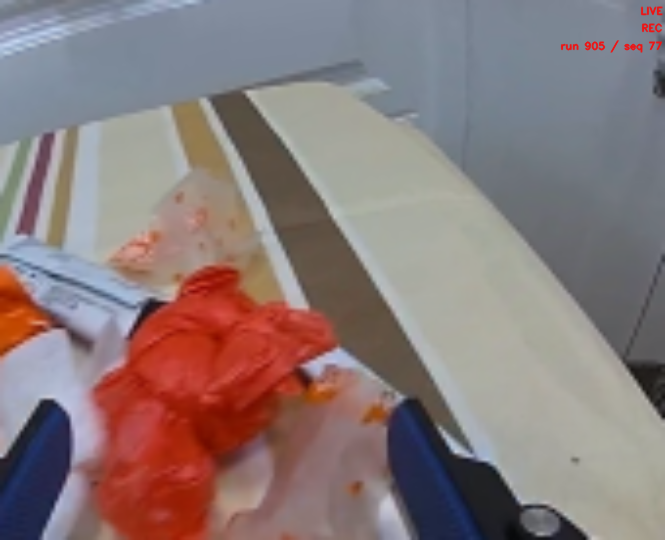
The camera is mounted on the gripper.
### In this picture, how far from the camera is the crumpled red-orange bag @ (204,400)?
0.14 m.

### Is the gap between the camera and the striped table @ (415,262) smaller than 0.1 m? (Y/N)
N.

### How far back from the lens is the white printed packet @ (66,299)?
0.21 m.

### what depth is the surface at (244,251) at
0.26 m.

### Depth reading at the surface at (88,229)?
0.29 m.

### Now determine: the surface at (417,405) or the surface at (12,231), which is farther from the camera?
The surface at (12,231).

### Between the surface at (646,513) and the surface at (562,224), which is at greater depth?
The surface at (562,224).

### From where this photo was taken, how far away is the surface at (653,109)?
0.49 m.

